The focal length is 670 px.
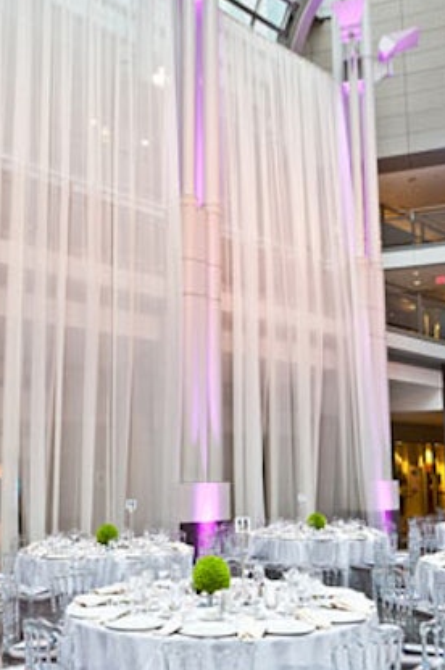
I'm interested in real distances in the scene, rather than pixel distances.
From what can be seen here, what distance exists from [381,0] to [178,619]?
55.8ft

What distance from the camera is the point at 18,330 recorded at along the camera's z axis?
26.0 feet

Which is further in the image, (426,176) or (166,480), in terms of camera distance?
(426,176)

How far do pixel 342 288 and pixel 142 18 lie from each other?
5589 mm

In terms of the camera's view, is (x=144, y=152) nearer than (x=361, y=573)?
No

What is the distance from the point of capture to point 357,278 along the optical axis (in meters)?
12.7

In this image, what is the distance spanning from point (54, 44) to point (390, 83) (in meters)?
10.00

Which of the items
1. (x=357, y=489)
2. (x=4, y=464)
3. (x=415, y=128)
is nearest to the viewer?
(x=4, y=464)

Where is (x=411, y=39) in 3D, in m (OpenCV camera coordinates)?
(3.69, -5.72, 13.49)

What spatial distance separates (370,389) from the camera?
12.3 m

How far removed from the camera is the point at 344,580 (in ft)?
24.7

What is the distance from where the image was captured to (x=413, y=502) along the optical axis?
16775 mm

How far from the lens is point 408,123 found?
1631cm

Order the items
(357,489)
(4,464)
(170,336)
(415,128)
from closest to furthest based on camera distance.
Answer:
1. (4,464)
2. (170,336)
3. (357,489)
4. (415,128)

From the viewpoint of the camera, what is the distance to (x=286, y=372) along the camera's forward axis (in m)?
11.3

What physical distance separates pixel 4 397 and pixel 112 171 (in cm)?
361

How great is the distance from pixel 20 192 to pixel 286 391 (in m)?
5.31

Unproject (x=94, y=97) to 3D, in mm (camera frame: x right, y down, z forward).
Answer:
(-1770, -3252, 9393)

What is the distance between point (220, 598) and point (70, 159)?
22.5 feet

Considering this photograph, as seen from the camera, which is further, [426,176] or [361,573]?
[426,176]

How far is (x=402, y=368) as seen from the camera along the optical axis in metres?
14.4

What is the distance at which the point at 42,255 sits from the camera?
8376 mm

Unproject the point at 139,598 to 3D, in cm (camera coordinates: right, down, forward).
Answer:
(-48, 153, 378)
